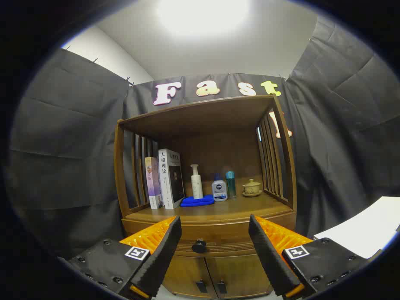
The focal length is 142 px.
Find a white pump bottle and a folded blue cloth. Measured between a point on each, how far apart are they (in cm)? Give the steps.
White pump bottle: at (196, 182), depth ~ 62.8 cm
Folded blue cloth: at (196, 201), depth ~ 54.6 cm
Gap in the image plane ~ 7.7 cm
Depth gap = 62.8 - 54.6 = 8.2 cm
Total distance = sqrt(gap in the image plane**2 + depth gap**2) = sqrt(7.7**2 + 8.2**2) = 11.2 cm
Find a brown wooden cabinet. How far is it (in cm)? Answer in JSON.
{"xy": [213, 259], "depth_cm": 33.6}
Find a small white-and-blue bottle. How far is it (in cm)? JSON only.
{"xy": [219, 188], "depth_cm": 60.3}
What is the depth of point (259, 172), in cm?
70.9
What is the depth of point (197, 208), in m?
0.51
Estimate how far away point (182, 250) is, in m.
0.34
